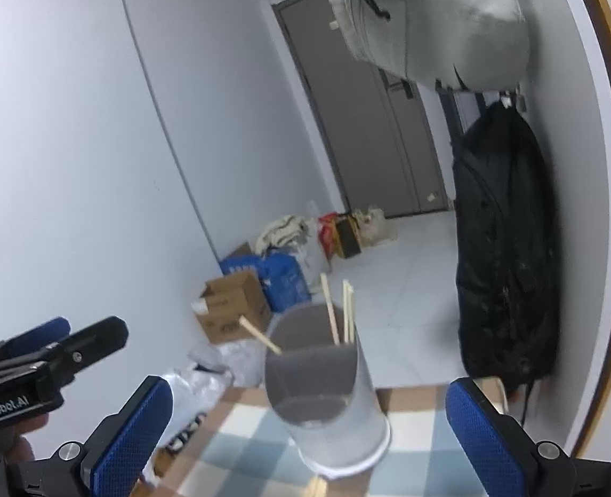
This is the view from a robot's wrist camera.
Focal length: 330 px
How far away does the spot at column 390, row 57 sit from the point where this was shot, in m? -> I'd say 0.334 m.
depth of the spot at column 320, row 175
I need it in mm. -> About 2614 mm from the camera.
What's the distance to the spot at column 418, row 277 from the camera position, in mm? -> Approximately 1558 mm.
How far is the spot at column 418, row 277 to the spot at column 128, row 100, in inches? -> My estimate is 62.8 in.
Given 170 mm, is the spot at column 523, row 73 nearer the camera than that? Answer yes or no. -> no
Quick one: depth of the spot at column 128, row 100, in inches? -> 46.6 in, roughly.
